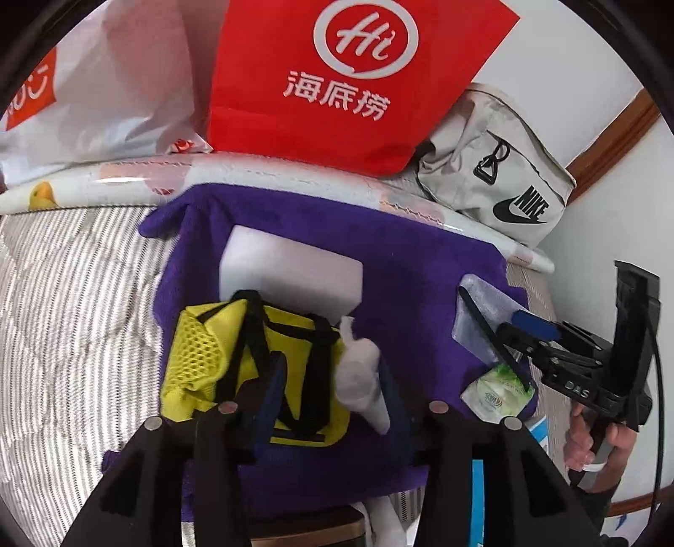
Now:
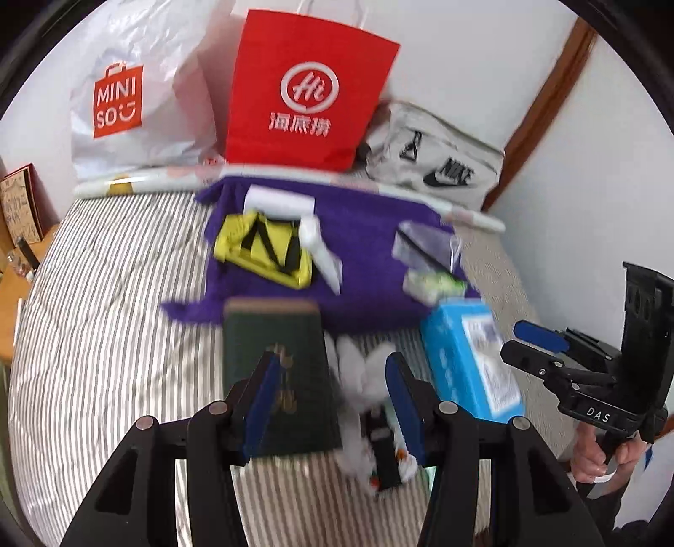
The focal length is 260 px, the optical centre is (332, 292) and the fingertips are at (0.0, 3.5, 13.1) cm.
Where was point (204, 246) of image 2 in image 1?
[156, 333]
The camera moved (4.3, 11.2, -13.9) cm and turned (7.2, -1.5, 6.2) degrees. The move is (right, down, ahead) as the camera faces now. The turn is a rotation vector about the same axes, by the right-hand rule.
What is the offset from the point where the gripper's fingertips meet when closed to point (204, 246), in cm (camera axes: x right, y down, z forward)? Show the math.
In image 1: (156, 333)
Lens distortion: too large to triangulate
Estimated depth: about 28.0 cm
Right of the camera: about -15.3 cm
Down from the camera: about -5.5 cm
From the fingertips = (right, down, depth) - fingertips = (-15.3, -5.5, 28.0) - (0.0, 3.5, 13.1) = (-15.3, -9.0, 14.9) cm
Is that point where the fingertips would close? no
